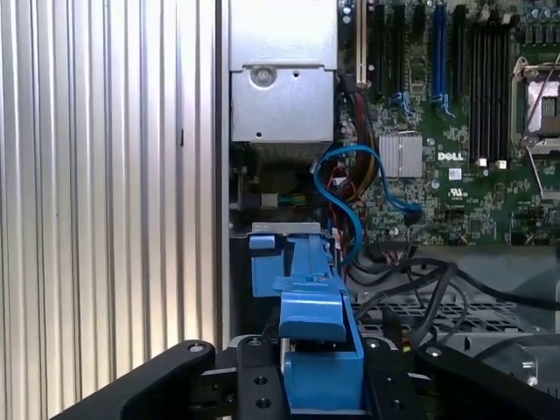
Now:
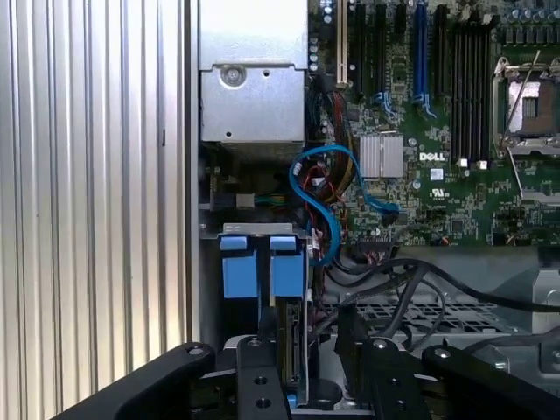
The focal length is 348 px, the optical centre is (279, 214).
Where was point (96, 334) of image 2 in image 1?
[115, 333]
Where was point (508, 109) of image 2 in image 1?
[527, 109]
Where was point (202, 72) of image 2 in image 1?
[233, 73]
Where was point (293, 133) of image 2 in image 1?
[322, 133]
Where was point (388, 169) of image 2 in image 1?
[406, 169]
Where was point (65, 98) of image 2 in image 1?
[84, 99]
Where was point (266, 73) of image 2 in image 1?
[296, 74]
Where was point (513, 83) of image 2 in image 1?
[532, 83]
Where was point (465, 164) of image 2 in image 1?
[484, 164]
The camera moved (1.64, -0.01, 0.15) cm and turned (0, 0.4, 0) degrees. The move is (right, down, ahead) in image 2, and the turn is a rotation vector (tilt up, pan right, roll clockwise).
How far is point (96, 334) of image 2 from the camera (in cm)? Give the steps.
Same point in image 1: (115, 333)
Lens distortion: small
Without the rotation = (115, 333) rotated by (0, -0.4, 0) degrees = (112, 333)
Disparity in x = 112 - 96 = 16 px
Pixels from centre = 112 - 279 = -167 px
Depth = (focal length * move right - pixels from centre * move ahead) / disparity = (348 * 1.64 - (-167) * 0.15) / 16 = (570.72 - (-25.05)) / 16 = 595.77 / 16 = 37.2 cm
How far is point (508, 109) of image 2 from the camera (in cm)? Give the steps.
Same point in image 1: (527, 109)
Lens distortion: small
Without the rotation = (527, 109) rotated by (0, -0.4, 0) degrees = (523, 110)
Disparity in x = 523 - 508 = 15 px
Pixels from centre = 523 - 279 = 244 px
Depth = (focal length * move right - pixels from centre * move ahead) / disparity = (348 * 1.64 - 244 * 0.15) / 15 = (570.72 - 36.6) / 15 = 534.12 / 15 = 35.6 cm
